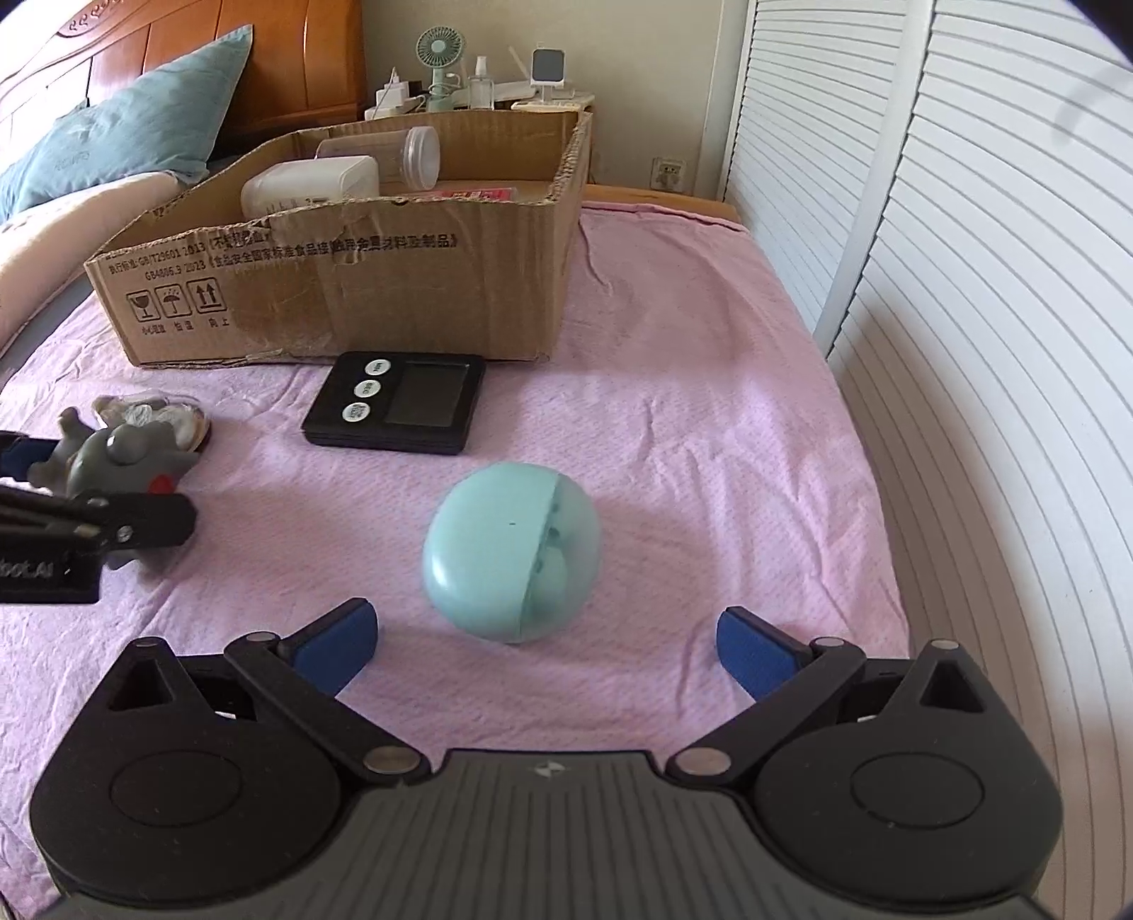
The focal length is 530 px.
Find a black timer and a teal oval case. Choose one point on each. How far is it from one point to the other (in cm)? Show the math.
Black timer: pixel (397, 410), depth ≈ 19.9 cm
Teal oval case: pixel (510, 553), depth ≈ 14.3 cm
Gap across the image ≈ 6.8 cm
Depth gap = 19.9 − 14.3 = 5.6 cm
Distance = √(gap across the image² + depth gap²) = √(6.8² + 5.6²) = 8.8 cm
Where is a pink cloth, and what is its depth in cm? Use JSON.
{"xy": [708, 424], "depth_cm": 20.9}
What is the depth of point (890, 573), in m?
0.162
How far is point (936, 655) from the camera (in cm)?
7.2
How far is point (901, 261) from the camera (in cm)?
39.6
